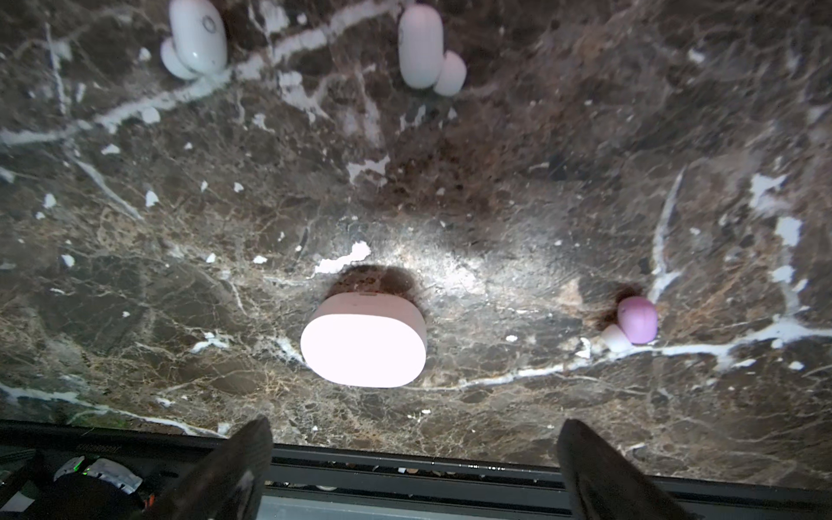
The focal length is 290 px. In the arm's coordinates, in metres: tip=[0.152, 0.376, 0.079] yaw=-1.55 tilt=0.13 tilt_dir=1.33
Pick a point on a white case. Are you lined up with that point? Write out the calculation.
White case: pixel (364, 347)
Where the gripper would land: (420, 345)
Offset right in the picture ≈ -0.026 m
Offset up in the picture ≈ -0.001 m
Picture right, in the arm's axes = (cos(yaw), sin(yaw)) = (cos(-1.55), sin(-1.55)) = (0.021, -1.000)
Picture up, in the arm's axes = (-sin(yaw), cos(yaw)) = (1.000, 0.021)
Move = offset right × picture right + offset up × picture up = -0.026 × (0.021, -1.000) + (-0.001) × (1.000, 0.021) = (-0.002, 0.026) m
Target = tip + move = (0.152, 0.376) + (-0.002, 0.026) = (0.150, 0.402) m
Length of the move = √((-0.002)² + 0.026²) = 0.026 m
Lined up (within 0.02 m)? 0.026 ≥ 0.02, so no
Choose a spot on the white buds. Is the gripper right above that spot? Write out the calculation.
White buds: pixel (198, 38)
Where the gripper would land: (420, 345)
Offset right in the picture ≈ -0.078 m
Offset up in the picture ≈ 0.111 m
Picture right, in the arm's axes = (cos(yaw), sin(yaw)) = (cos(-1.55), sin(-1.55)) = (0.021, -1.000)
Picture up, in the arm's axes = (-sin(yaw), cos(yaw)) = (1.000, 0.021)
Move = offset right × picture right + offset up × picture up = -0.078 × (0.021, -1.000) + 0.111 × (1.000, 0.021) = (0.109, 0.080) m
Target = tip + move = (0.152, 0.376) + (0.109, 0.080) = (0.261, 0.456) m
Length of the move = √(0.109² + 0.080²) = 0.135 m
Lined up (within 0.02 m)? 0.135 ≥ 0.02, so no
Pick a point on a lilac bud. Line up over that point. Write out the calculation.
Lilac bud: pixel (636, 321)
Where the gripper would land: (420, 345)
Offset right in the picture ≈ 0.096 m
Offset up in the picture ≈ 0.011 m
Picture right, in the arm's axes = (cos(yaw), sin(yaw)) = (cos(-1.55), sin(-1.55)) = (0.021, -1.000)
Picture up, in the arm's axes = (-sin(yaw), cos(yaw)) = (1.000, 0.021)
Move = offset right × picture right + offset up × picture up = 0.096 × (0.021, -1.000) + 0.011 × (1.000, 0.021) = (0.013, -0.096) m
Target = tip + move = (0.152, 0.376) + (0.013, -0.096) = (0.165, 0.280) m
Length of the move = √(0.013² + (-0.096)²) = 0.097 m
Lined up before the move (within 0.02 m)? 0.097 ≥ 0.02, so no
